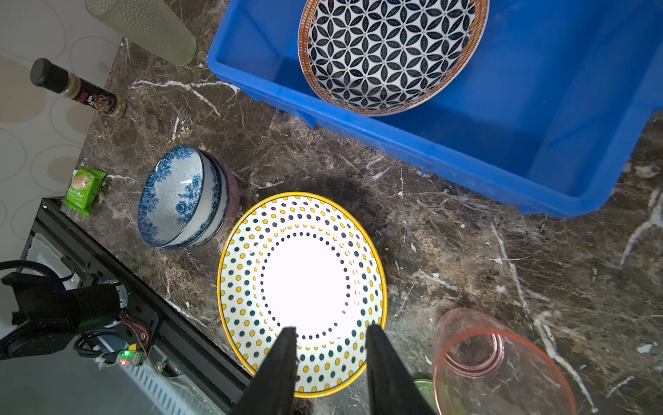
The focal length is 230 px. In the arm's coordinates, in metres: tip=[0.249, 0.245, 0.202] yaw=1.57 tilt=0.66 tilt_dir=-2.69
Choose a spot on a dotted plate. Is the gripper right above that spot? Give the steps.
Dotted plate: pixel (302, 273)
Where the gripper would land: (376, 276)
Gap right in the image ≈ -0.098 m
Gap up in the image ≈ -0.005 m
Image right, in the arm's axes = (cos(yaw), sin(yaw)) = (cos(1.57), sin(1.57)) = (0.001, 1.000)
Image up, in the arm's axes = (-sin(yaw), cos(yaw)) = (-1.000, 0.001)
Move = gap right × image right + gap up × image up = -0.098 × (0.001, 1.000) + (-0.005) × (-1.000, 0.001) = (0.005, -0.098) m
Target = tip + move = (0.249, 0.245) + (0.005, -0.098) = (0.254, 0.147) m
Distance to move = √(0.005² + (-0.098)²) = 0.098 m
Lined up (within 0.02 m)? 0.098 ≥ 0.02, so no
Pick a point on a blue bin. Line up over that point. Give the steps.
Blue bin: pixel (530, 130)
Where the gripper would land: (376, 276)
Gap right in the image ≈ 0.155 m
Gap up in the image ≈ 0.138 m
Image right, in the arm's axes = (cos(yaw), sin(yaw)) = (cos(1.57), sin(1.57)) = (0.001, 1.000)
Image up, in the arm's axes = (-sin(yaw), cos(yaw)) = (-1.000, 0.001)
Move = gap right × image right + gap up × image up = 0.155 × (0.001, 1.000) + 0.138 × (-1.000, 0.001) = (-0.138, 0.155) m
Target = tip + move = (0.249, 0.245) + (-0.138, 0.155) = (0.111, 0.400) m
Distance to move = √((-0.138)² + 0.155²) = 0.208 m
Lined up to begin with (within 0.02 m)? 0.208 ≥ 0.02, so no
